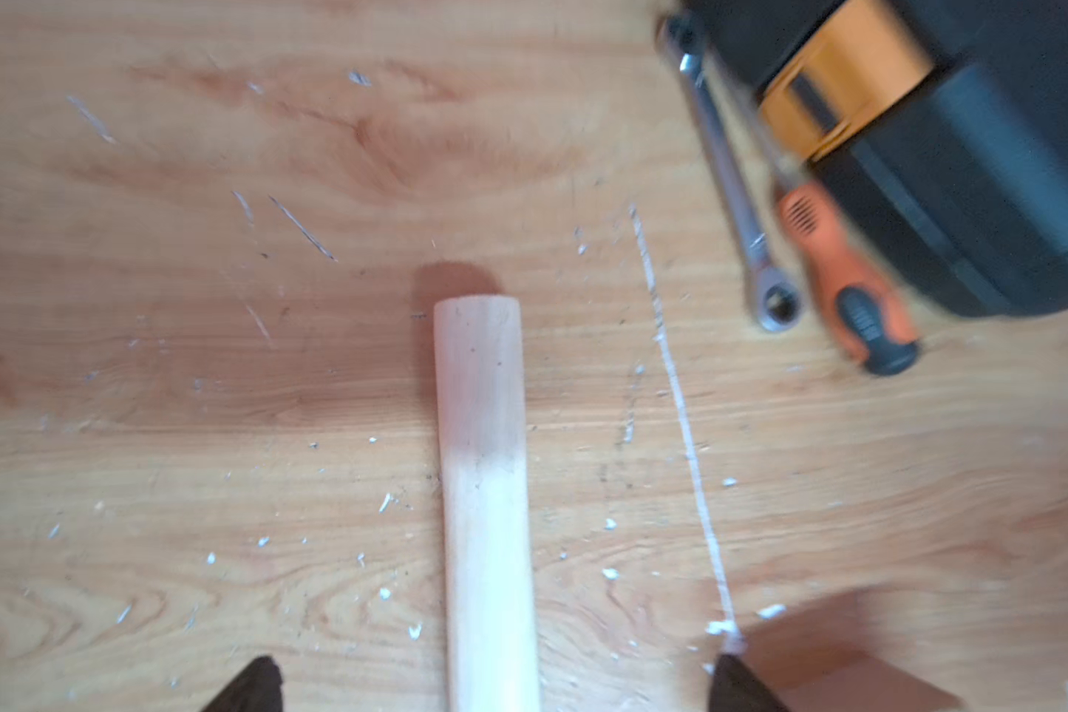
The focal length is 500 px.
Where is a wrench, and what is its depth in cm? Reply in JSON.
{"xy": [774, 299], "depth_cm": 22.0}
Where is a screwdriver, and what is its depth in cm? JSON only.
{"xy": [857, 299], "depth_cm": 20.4}
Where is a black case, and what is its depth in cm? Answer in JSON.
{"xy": [1020, 185], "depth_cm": 17.2}
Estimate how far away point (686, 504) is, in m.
0.208
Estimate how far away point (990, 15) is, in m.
0.166
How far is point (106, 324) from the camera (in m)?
0.186
